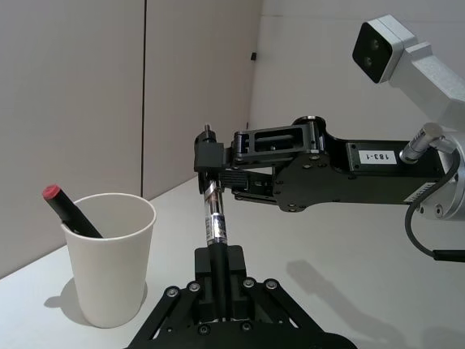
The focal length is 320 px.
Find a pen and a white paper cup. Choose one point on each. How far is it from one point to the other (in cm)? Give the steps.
Pen: at (74, 219), depth ≈ 28.3 cm
White paper cup: at (110, 263), depth ≈ 28.0 cm
Offset in the image plane ≈ 5.0 cm
Depth offset = 28.3 - 28.0 = 0.3 cm
Distance = sqrt(offset in the image plane^2 + depth offset^2) = sqrt(5.0^2 + 0.3^2) = 5.0 cm
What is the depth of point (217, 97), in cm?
68.6
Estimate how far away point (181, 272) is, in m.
0.40
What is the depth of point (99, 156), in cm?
44.5
